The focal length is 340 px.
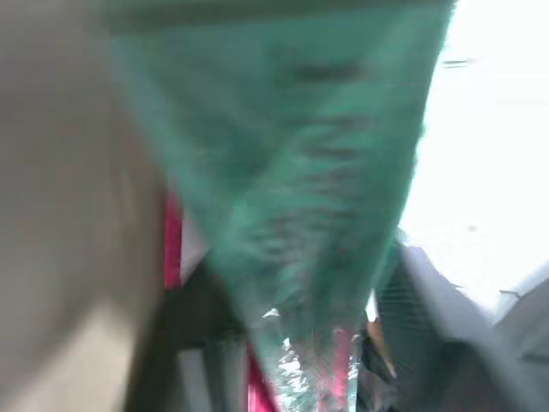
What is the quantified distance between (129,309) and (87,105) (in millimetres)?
55

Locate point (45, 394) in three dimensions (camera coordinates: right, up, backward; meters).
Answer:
(-0.051, -0.042, -0.075)

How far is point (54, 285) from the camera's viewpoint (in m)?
0.082

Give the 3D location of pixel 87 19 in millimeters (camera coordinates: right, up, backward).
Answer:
(-52, 52, -93)

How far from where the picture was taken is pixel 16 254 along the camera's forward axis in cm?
7.6

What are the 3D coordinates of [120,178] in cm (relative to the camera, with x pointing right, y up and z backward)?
(-4.0, 0.8, -8.8)

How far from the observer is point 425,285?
0.074 meters

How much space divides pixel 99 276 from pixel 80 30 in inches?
2.54

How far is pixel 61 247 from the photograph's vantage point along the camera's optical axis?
83 millimetres

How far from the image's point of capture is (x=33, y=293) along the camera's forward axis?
0.079m

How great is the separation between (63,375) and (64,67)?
0.241 feet

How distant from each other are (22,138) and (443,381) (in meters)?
0.115

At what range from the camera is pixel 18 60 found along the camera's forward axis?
93 millimetres

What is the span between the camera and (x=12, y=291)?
0.076m

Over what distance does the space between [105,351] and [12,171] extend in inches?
1.94

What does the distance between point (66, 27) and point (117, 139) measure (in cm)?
3.0

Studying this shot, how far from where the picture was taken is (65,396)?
77 mm

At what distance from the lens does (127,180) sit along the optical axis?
3.53 inches
